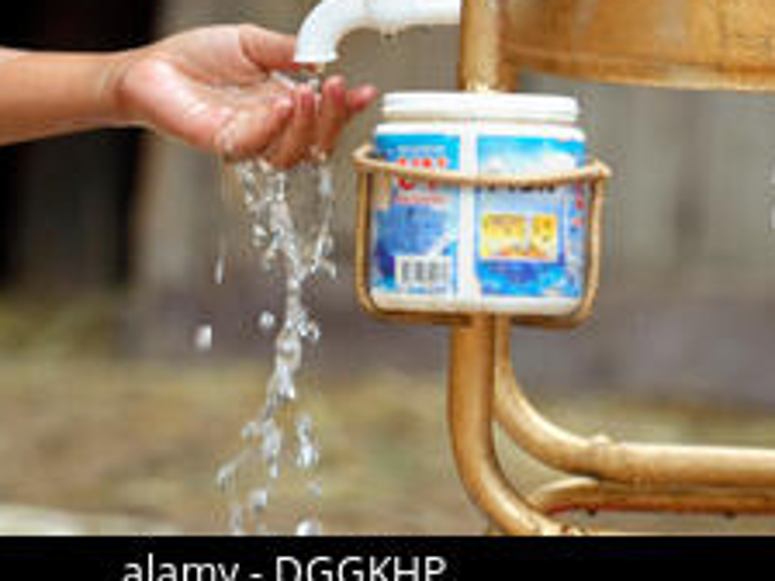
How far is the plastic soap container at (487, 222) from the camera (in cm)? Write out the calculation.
Endpoints: (369, 203), (590, 203)
Real size ≈ 10.5 cm
Apparent size = 590 - 369 = 221 px
Focal length ≈ 5490 px
Depth = focal length · real size / apparent size = 5490 · 10.5 / 221 = 260.8 cm
